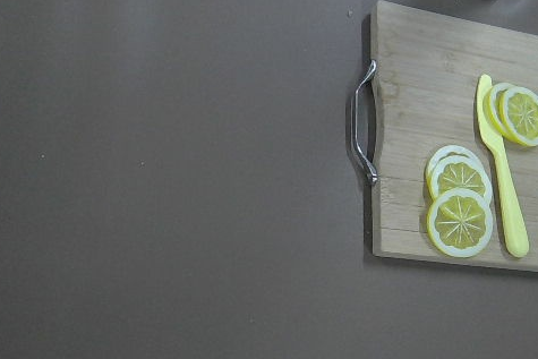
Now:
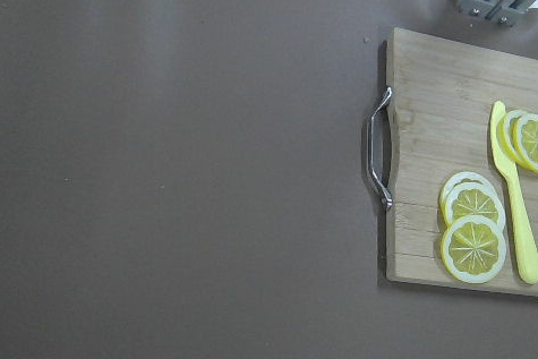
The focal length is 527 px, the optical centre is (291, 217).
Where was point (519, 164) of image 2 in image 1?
[506, 138]
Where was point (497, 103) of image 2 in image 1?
[484, 76]
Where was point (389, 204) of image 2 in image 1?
[374, 179]
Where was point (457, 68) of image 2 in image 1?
[442, 41]
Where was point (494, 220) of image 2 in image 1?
[481, 193]
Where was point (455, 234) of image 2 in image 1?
[442, 208]
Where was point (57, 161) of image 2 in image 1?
[33, 138]
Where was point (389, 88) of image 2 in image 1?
[373, 62]
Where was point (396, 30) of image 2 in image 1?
[380, 2]
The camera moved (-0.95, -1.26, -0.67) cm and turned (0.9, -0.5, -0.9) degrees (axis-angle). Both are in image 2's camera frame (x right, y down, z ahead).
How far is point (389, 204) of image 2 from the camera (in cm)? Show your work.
Same point in image 1: (374, 179)
Lens distortion: small
Corrected for the turn = (374, 179) rotated by (-0.9, 0.5, 0.9) degrees = (379, 189)
Disparity in y = 189 - 204 = -15 px
Pixels from centre = 189 - 217 = -28 px
Depth = (focal length * move down - pixels from centre * move ahead) / disparity = (527 * (-1.26) - (-28) * (-0.67)) / (-15) = (-664.02 - 18.76) / (-15) = -682.78 / (-15) = 45.5 cm
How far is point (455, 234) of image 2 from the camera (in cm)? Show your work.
Same point in image 1: (442, 208)
Lens distortion: small
Corrected for the turn = (442, 208) rotated by (-0.9, 0.5, 0.9) degrees = (447, 219)
Disparity in y = 219 - 234 = -15 px
Pixels from centre = 219 - 217 = 2 px
Depth = (focal length * move down - pixels from centre * move ahead) / disparity = (527 * (-1.26) - 2 * (-0.67)) / (-15) = (-664.02 - (-1.34)) / (-15) = -662.68 / (-15) = 44.2 cm
